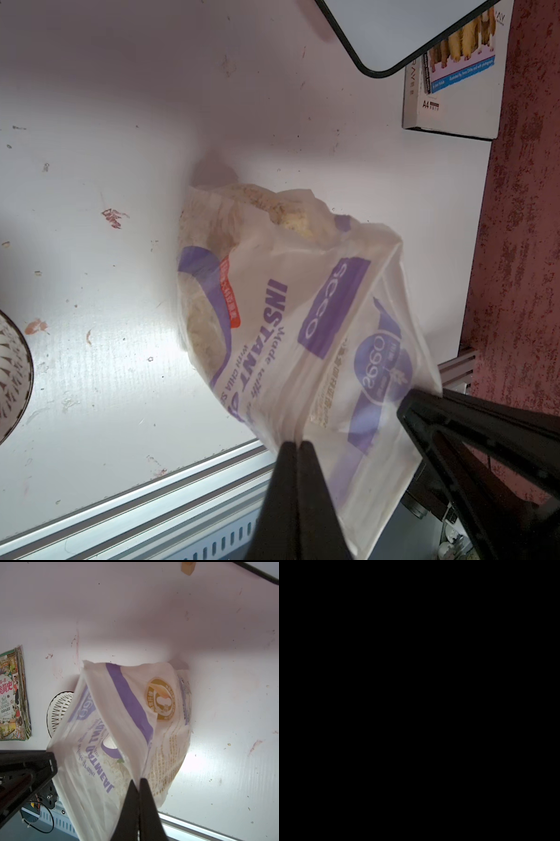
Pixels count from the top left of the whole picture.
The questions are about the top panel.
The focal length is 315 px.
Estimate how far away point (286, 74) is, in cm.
30.4
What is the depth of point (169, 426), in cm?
30.5
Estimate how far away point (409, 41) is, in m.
0.266
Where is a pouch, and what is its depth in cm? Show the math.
Location: (289, 314)
Edges: (231, 415), (401, 265)
Span in the image = √((401 − 231)² + (415 − 265)²) = 227 px
Actual span ≈ 9.4 cm
Distance from the camera = focal length × actual span ÷ span in the image = 315 × 9.4 ÷ 227 = 13.0 cm
